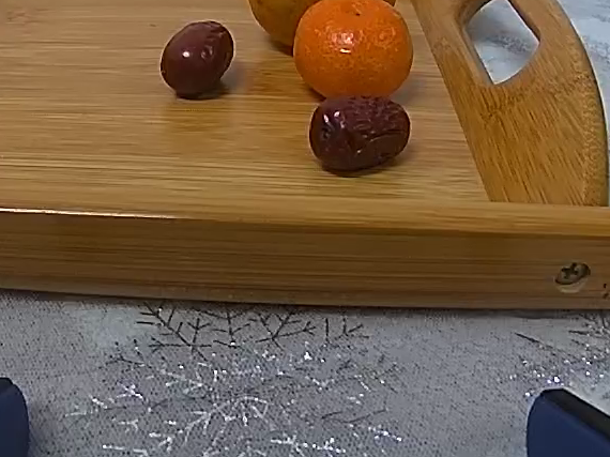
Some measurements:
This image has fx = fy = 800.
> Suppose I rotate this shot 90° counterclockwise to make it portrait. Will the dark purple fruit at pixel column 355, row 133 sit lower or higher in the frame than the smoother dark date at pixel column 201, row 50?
higher
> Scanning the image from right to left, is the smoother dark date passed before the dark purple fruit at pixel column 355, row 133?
no
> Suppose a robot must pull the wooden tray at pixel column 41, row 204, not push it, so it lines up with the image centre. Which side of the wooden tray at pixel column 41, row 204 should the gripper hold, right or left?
right
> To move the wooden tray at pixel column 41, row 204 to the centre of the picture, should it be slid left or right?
right
